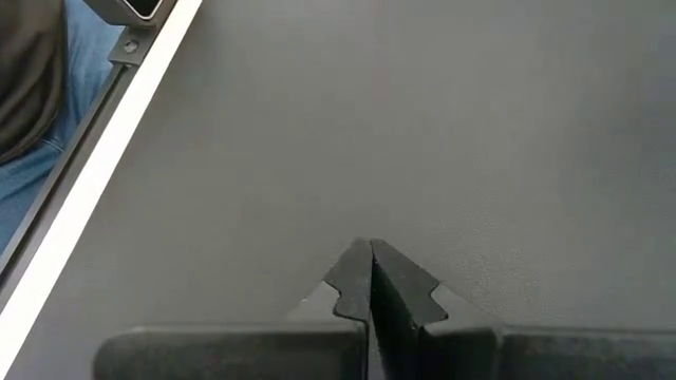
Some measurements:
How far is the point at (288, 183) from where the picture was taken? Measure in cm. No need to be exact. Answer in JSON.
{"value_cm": 15}
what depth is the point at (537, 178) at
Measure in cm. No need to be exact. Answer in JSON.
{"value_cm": 13}
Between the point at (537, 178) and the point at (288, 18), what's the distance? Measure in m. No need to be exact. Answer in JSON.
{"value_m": 0.14}
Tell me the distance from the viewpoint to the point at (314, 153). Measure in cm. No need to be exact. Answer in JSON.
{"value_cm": 15}
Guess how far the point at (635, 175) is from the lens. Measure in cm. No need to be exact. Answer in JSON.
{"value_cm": 12}
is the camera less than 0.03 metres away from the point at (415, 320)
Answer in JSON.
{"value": false}
